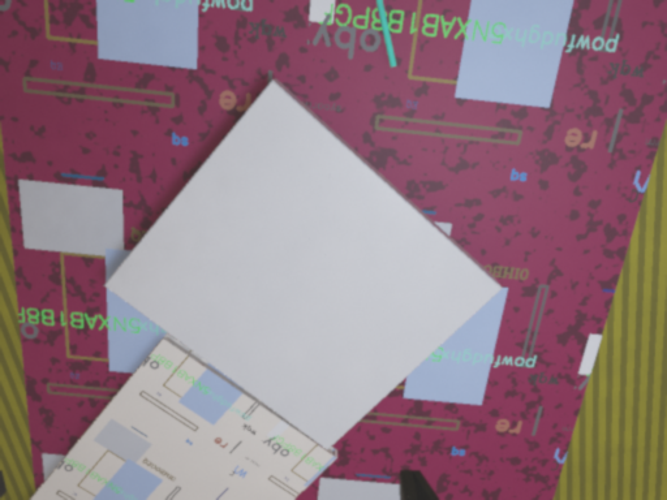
1. Does the gap between the lens and the book at (186,440) exceed 70 centimeters?
no
2. Give me the range from the camera to the box at (301,271). Roughly is fine.
35 centimeters
3. I need to know which of point (155,347) and point (206,223) is farther from the camera.
point (155,347)
4. Tell me the distance from the viewpoint to point (330,30). Roughly is fine.
32 centimeters
5. How far would I have to move to get from the box at (301,271) to the book at (186,440) in a straight line? Roughly is fine.
17 centimeters
6. What's the depth to point (450,198)? Roughly is fine.
35 centimeters
